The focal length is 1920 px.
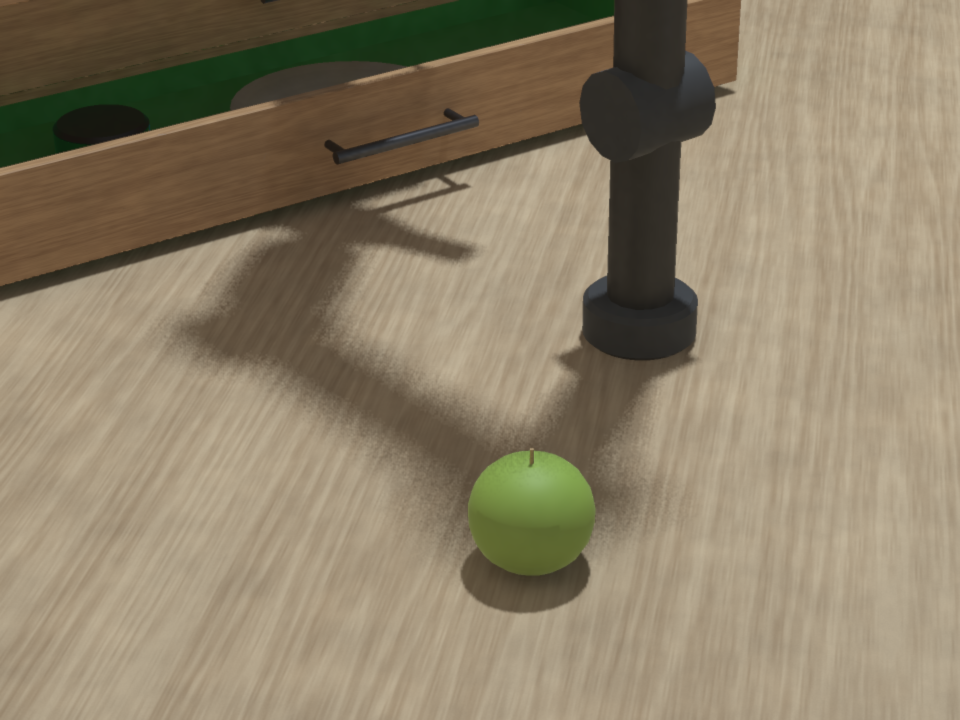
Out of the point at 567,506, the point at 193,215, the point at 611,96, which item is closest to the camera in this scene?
the point at 567,506

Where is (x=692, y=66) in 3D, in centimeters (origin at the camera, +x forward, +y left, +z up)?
(135.0, -15.0, 20.7)

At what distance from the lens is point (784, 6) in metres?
2.095

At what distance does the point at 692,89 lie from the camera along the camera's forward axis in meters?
1.343

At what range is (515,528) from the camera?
114.6cm

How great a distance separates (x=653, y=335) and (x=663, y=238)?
72 mm

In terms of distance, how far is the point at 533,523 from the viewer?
45.06 inches

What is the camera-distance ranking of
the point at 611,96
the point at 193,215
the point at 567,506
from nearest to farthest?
the point at 567,506 < the point at 611,96 < the point at 193,215

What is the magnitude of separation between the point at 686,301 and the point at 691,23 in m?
0.469

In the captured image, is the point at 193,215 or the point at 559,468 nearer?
the point at 559,468

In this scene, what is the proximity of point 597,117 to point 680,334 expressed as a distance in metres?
0.177

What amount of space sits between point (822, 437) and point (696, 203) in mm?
385

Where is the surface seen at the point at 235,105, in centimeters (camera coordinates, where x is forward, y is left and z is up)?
(177.5, 22.6, 23.6)

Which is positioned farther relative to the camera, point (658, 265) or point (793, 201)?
point (793, 201)

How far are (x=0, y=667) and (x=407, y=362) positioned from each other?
0.419m

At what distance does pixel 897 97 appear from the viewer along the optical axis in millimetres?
1863

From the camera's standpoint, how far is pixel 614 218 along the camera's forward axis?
139.2cm

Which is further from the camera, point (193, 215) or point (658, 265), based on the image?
point (193, 215)

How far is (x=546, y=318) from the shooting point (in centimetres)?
147.8

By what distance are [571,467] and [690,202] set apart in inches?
21.28

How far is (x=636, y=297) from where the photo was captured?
4.626 feet

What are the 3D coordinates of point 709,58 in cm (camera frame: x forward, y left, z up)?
(183.6, -22.0, 28.9)

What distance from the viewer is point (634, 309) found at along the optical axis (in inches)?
55.72
